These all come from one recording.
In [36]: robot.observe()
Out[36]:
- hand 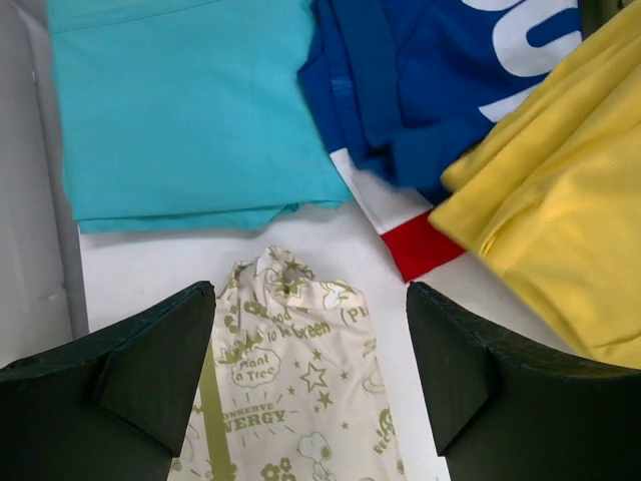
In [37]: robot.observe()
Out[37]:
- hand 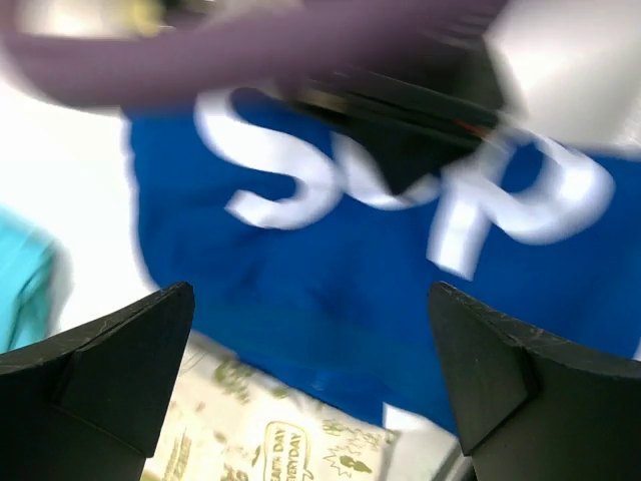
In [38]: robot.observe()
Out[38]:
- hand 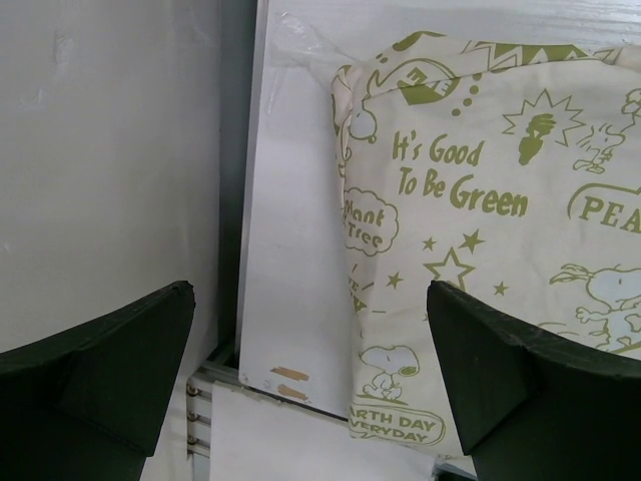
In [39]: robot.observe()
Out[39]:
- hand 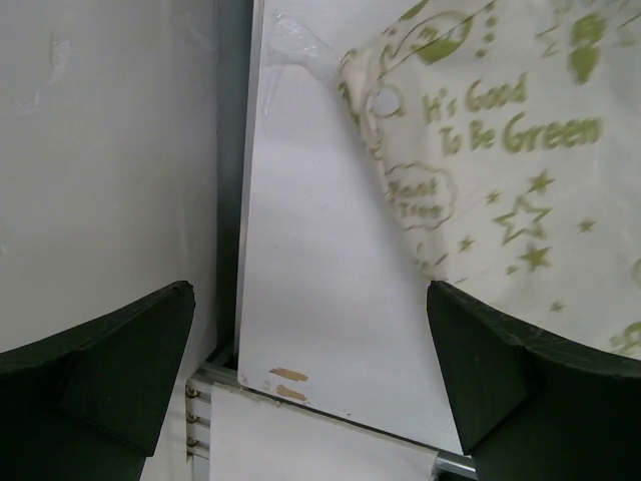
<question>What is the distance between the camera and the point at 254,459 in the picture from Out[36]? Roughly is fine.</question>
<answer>36cm.</answer>
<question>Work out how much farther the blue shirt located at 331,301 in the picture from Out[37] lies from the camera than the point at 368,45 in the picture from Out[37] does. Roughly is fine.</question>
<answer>18cm.</answer>
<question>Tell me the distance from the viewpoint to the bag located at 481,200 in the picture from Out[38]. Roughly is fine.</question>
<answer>21cm.</answer>
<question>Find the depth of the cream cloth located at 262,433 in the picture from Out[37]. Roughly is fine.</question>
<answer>31cm.</answer>
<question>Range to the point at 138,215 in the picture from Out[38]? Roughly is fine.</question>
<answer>25cm.</answer>
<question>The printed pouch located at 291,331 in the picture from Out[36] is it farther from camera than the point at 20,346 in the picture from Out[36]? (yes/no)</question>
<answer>No.</answer>
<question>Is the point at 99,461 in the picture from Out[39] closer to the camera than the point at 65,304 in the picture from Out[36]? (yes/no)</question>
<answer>Yes.</answer>
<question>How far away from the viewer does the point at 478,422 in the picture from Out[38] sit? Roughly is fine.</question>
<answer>10cm.</answer>
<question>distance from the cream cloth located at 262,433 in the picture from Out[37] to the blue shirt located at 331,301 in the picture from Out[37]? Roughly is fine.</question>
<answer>12cm.</answer>
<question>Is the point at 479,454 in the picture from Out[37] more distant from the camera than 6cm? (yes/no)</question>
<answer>Yes.</answer>
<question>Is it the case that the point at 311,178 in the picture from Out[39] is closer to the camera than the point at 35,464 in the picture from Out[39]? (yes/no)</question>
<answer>No.</answer>
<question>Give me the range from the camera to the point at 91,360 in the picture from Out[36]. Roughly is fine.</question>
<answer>8cm.</answer>
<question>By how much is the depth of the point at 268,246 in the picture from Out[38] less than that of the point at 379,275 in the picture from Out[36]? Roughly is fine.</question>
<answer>11cm.</answer>
